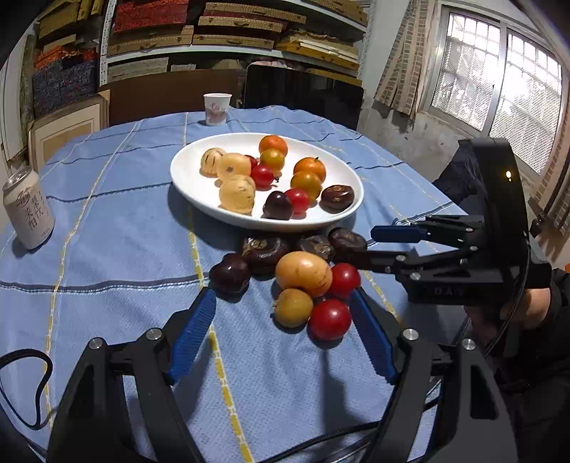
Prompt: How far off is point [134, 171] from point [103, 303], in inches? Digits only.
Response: 9.4

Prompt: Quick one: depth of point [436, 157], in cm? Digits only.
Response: 117.7

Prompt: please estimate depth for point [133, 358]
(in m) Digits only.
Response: 0.057

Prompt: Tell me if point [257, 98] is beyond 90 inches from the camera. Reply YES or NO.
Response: NO

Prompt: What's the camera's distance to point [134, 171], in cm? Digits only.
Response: 28.6

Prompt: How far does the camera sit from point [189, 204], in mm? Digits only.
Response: 245

